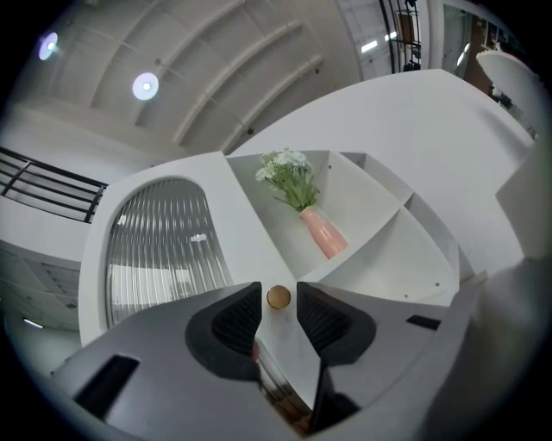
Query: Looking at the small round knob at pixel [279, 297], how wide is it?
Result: 2.1 centimetres
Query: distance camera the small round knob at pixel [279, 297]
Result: 10.3 centimetres
